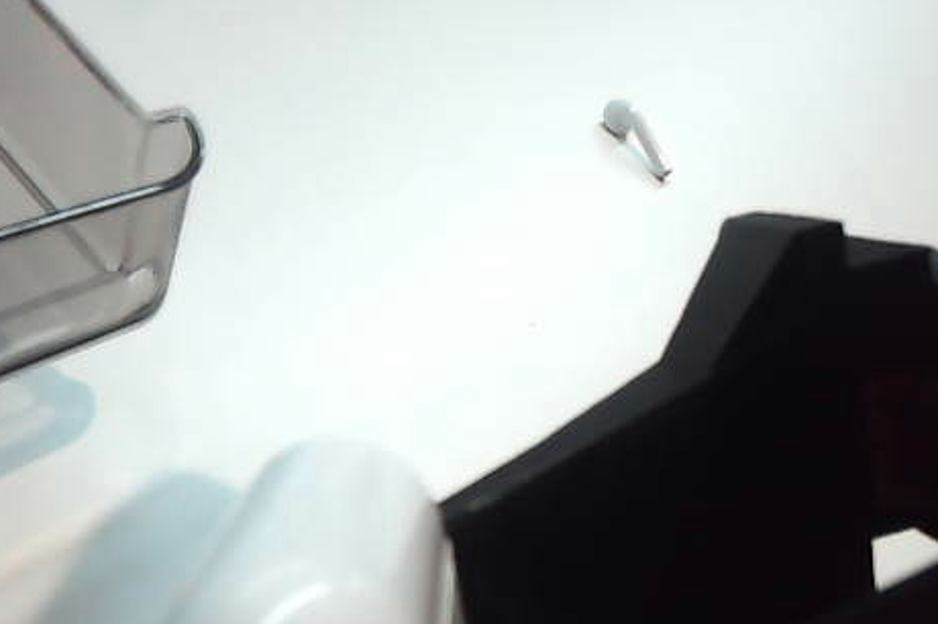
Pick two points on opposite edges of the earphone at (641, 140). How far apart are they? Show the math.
True size ≈ 4.2 cm
Endpoints: (606, 105), (671, 169)
Size in the image = √((671 − 606)² + (169 − 105)²) = 91 px
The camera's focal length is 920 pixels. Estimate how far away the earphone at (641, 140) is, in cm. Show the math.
Distance from the camera = focal length × true size / size in the image = 920 × 4.2 / 91 = 42.5 cm
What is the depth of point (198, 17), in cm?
35.0
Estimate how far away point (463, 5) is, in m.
0.432
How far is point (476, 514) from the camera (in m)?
0.105
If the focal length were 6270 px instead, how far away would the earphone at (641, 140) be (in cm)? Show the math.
Distance from the camera = focal length × true size / size in the image = 6270 × 4.2 / 91 = 289.4 cm
